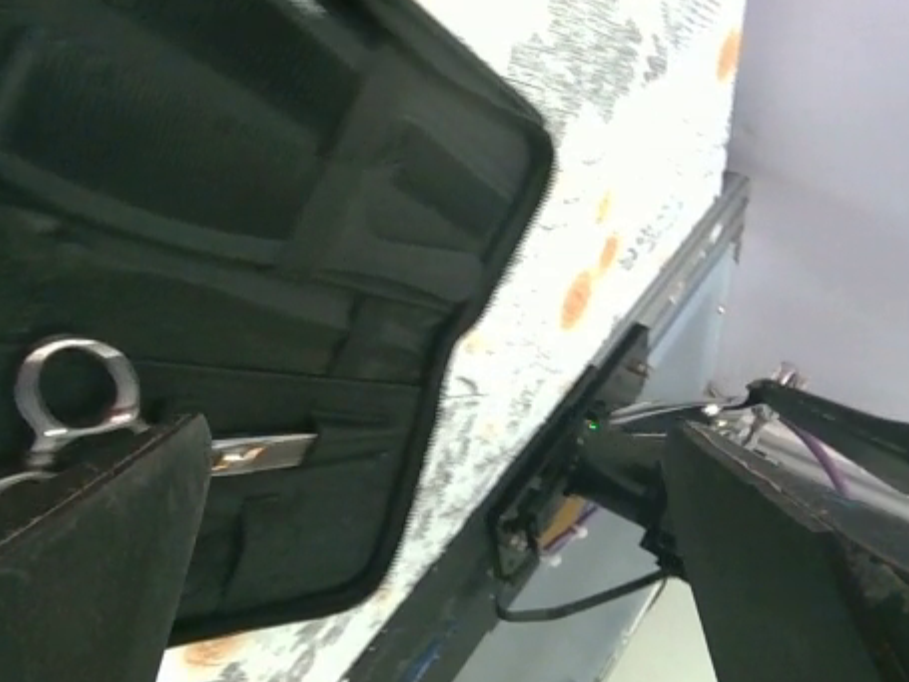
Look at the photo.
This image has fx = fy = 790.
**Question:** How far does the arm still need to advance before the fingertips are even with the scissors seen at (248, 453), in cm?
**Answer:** 4.9 centimetres

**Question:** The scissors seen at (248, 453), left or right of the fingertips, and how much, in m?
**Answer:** 0.061 metres left

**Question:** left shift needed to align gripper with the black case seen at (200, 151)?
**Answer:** yep

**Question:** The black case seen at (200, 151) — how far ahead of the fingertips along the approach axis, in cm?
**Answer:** 7.1 centimetres

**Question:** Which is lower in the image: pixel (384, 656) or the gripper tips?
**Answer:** pixel (384, 656)

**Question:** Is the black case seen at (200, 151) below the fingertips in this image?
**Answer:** nope

